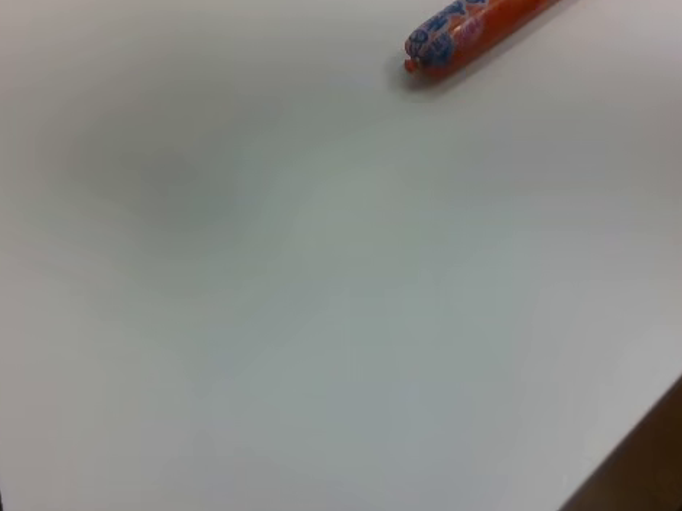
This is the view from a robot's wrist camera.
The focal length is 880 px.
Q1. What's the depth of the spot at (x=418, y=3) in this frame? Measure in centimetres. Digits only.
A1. 49.2

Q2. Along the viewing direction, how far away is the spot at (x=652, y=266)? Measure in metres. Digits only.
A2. 0.415

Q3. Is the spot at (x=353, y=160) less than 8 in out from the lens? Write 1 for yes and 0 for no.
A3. 0

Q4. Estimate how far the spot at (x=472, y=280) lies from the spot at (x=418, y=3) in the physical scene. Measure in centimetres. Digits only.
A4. 17.5

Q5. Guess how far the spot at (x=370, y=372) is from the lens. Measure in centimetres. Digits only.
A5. 37.9

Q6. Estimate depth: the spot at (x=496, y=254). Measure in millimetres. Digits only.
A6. 413

